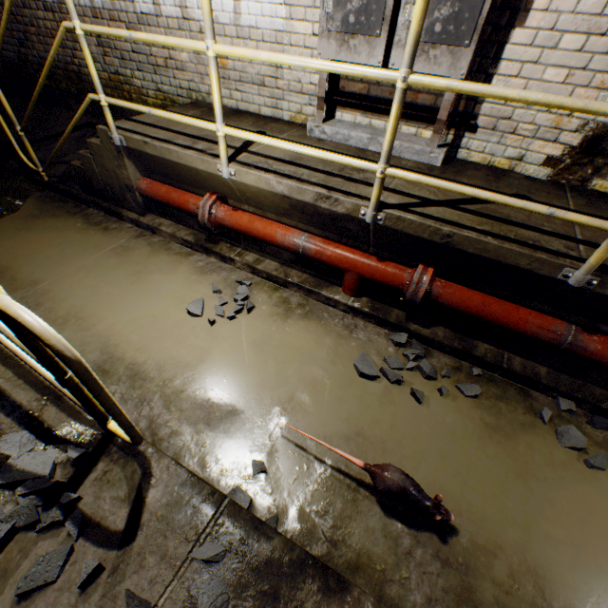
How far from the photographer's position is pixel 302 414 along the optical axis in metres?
2.04

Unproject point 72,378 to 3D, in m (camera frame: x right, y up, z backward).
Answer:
(-1.04, -0.33, -1.36)

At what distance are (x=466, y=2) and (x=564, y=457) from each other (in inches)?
120

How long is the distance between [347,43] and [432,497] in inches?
131

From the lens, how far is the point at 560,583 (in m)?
1.50

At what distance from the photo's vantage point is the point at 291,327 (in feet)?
8.43

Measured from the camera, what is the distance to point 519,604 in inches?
56.7

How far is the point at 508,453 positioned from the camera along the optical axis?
1937 millimetres

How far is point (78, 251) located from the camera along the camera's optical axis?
123 inches

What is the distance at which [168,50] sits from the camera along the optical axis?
11.7ft

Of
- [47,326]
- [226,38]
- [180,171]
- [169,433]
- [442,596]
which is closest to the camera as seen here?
[47,326]

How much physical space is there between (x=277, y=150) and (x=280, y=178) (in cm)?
59

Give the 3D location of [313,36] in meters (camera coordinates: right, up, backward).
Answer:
(0.09, 2.47, -2.81)

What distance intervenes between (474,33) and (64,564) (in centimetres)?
379

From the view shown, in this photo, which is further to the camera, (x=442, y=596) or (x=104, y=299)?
(x=104, y=299)

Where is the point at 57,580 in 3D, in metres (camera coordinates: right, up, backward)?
(-1.03, -1.16, -1.27)

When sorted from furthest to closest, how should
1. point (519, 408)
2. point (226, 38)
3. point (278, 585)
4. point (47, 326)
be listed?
point (226, 38) → point (519, 408) → point (278, 585) → point (47, 326)

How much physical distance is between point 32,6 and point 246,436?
6.26m

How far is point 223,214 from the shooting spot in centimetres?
283

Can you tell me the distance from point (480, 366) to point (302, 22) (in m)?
3.39

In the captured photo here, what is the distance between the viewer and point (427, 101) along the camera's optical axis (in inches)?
106

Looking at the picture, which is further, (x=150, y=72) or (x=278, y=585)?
(x=150, y=72)

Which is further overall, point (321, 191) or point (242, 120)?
point (242, 120)
